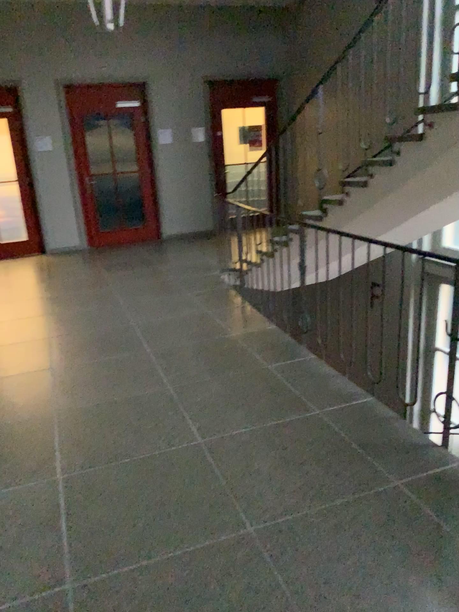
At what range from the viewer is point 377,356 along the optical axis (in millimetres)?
2830

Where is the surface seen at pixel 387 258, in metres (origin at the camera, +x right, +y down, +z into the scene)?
(0.83, -0.21, 2.64)

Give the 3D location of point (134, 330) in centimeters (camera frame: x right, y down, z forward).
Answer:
(-79, 26, 423)

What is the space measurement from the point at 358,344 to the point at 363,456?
773 millimetres

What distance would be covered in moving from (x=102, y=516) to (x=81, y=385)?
1.32 meters

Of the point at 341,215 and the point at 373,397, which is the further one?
the point at 341,215

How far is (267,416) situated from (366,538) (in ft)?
3.23

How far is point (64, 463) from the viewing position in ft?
8.08

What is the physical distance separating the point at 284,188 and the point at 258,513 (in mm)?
3390

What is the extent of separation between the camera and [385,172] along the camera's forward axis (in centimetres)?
365

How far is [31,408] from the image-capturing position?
304 centimetres

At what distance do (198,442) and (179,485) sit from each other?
1.14ft

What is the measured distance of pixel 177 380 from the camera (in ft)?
10.8

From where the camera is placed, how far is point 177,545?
6.31 ft

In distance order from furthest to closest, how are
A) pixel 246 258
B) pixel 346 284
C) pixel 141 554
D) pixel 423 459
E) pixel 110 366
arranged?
pixel 246 258
pixel 110 366
pixel 346 284
pixel 423 459
pixel 141 554

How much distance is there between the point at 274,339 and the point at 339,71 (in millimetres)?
2139

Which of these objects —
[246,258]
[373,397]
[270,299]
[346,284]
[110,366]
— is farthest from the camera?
[246,258]

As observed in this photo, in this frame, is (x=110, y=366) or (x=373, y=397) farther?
(x=110, y=366)

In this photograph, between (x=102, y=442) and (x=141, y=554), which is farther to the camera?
(x=102, y=442)

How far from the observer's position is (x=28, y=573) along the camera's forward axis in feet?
5.98

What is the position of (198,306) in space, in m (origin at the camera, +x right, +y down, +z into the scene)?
(-0.28, 0.06, 4.75)

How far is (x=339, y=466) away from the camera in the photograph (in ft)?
7.68

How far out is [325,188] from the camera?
14.1 ft
